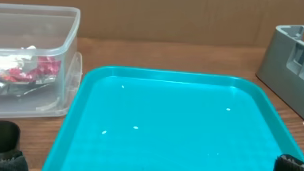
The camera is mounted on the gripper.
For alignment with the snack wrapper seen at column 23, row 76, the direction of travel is left.
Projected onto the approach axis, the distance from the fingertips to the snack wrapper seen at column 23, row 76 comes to 211 millimetres.
